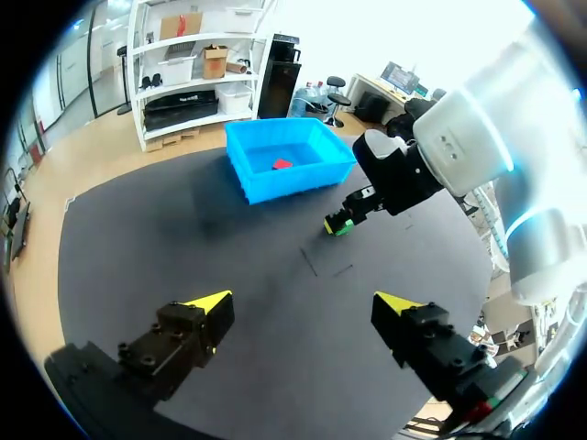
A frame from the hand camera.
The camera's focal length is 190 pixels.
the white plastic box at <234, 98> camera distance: 137 cm
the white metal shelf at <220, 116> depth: 146 cm
